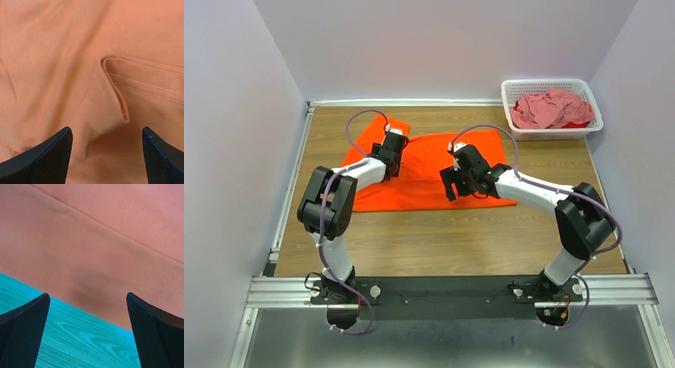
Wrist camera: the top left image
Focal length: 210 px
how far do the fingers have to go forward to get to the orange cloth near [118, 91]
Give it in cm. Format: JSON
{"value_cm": 3.3}
